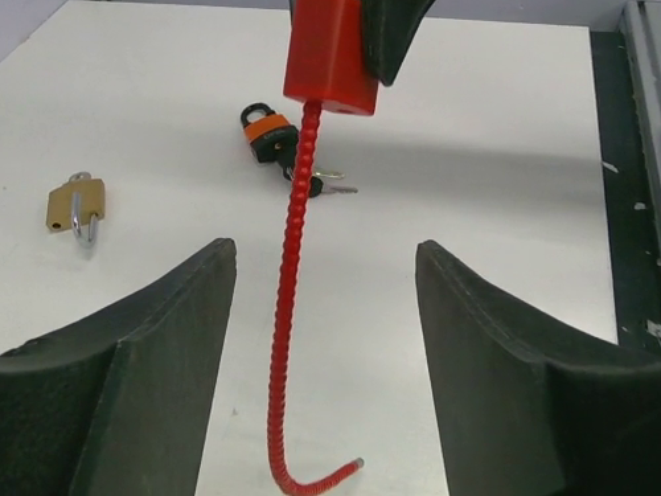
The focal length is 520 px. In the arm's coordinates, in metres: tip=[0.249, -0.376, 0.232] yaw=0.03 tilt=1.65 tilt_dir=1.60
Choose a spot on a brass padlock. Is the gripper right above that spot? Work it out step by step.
Brass padlock: at (76, 204)
Where the gripper would land: (363, 472)
Gap right in the image ≈ -0.222 m
Gap up in the image ≈ 0.187 m
Image right, in the arm's axes = (cos(yaw), sin(yaw)) = (cos(0.03), sin(0.03)) = (1.000, 0.030)
Image up, in the arm's axes = (-sin(yaw), cos(yaw)) = (-0.030, 1.000)
Move = gap right × image right + gap up × image up = -0.222 × (1.000, 0.030) + 0.187 × (-0.030, 1.000) = (-0.228, 0.180) m
New position = tip + move = (0.249, -0.376) + (-0.228, 0.180) = (0.021, -0.196) m
Distance to move = √((-0.228)² + 0.180²) = 0.290 m
Lined up (within 0.02 m)? 0.290 ≥ 0.02, so no
